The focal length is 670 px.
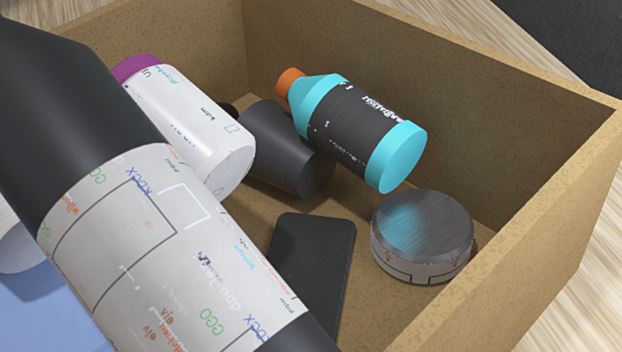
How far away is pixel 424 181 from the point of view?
62.8 centimetres

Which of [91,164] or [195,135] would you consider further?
[195,135]

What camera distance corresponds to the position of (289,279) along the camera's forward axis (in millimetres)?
553

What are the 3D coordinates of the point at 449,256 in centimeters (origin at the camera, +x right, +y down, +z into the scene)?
(10.9, 6.4, 53.6)

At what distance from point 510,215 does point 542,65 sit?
0.945 feet

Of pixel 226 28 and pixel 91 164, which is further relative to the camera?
pixel 226 28

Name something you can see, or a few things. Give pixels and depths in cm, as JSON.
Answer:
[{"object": "can", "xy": [421, 235], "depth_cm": 54.9}, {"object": "cup", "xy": [285, 151], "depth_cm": 58.7}, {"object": "bottle", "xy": [353, 127], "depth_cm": 53.4}]

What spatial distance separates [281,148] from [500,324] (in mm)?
243

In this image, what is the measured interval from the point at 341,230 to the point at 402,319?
99 millimetres

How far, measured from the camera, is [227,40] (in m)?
0.69

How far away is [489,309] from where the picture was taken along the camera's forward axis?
396 millimetres

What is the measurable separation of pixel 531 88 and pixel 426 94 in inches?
3.91

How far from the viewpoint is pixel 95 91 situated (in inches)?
13.57

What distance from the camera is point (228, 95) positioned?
733 mm

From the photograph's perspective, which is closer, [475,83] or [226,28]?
[475,83]

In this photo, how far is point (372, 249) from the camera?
57.4 cm

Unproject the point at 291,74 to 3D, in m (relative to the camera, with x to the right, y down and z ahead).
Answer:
(-0.017, -0.089, 0.584)

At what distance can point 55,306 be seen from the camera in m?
0.45
